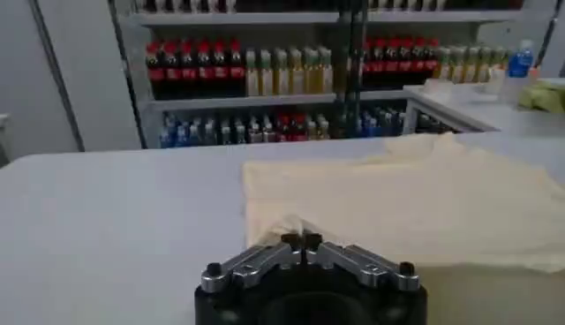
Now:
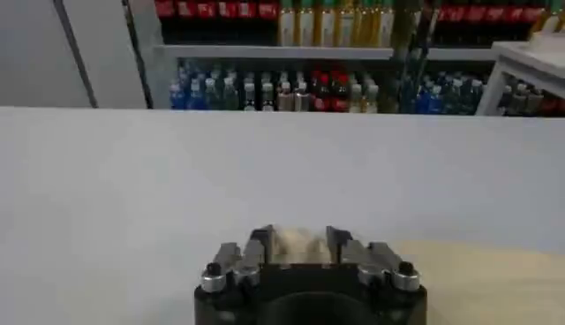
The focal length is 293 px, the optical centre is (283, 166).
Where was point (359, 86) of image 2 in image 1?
[314, 123]
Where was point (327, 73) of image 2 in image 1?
[288, 115]
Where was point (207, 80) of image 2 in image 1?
[191, 127]
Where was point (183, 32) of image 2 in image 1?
[170, 90]
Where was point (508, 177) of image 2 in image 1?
[375, 167]
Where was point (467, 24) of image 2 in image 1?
[386, 73]
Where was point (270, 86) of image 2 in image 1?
[243, 128]
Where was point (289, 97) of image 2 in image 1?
[258, 136]
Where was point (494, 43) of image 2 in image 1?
[404, 86]
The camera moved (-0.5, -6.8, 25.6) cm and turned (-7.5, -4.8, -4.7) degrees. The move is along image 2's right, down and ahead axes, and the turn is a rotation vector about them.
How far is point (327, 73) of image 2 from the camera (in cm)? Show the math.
Same point in image 1: (288, 115)
Lens distortion: small
Corrected for the turn = (288, 115) rotated by (7.5, 4.8, 4.7) degrees = (319, 76)
Disparity in x = 319 - 327 = -8 px, too small to triangulate
Estimated depth ≈ 120.8 cm
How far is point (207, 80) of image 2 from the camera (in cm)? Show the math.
Same point in image 1: (191, 127)
Lens distortion: small
Corrected for the turn = (191, 127) rotated by (7.5, 4.8, 4.7) degrees = (220, 82)
Disparity in x = 220 - 207 = 13 px
Pixels from centre = 220 - 283 = -63 px
Depth = (focal length · move right - pixels from centre · move ahead) / disparity = (293 · (-0.5) - (-63) · 25.6) / 13 = (-146.5 - (-1612.8)) / 13 = 1466.3 / 13 = 112.8 cm
